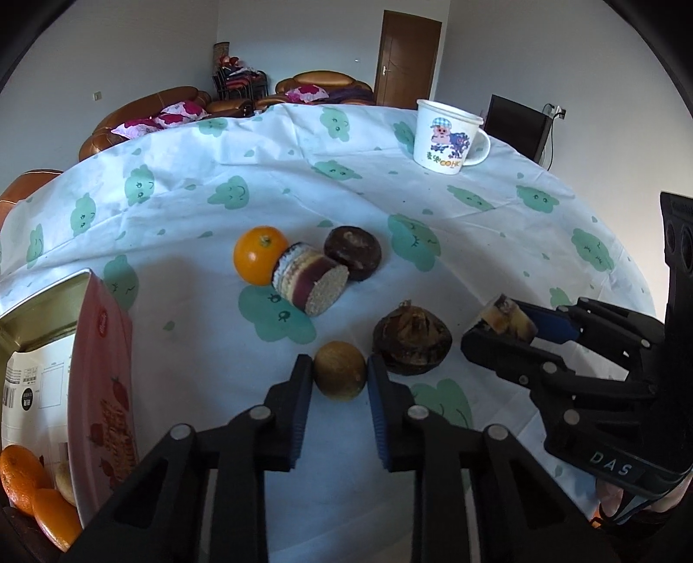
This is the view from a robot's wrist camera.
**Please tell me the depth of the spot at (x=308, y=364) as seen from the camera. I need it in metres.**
about 0.110 metres

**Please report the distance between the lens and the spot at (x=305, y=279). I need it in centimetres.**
about 13.3 centimetres

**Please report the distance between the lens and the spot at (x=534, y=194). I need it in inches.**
about 10.8 inches

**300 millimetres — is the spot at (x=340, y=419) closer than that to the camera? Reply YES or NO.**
YES

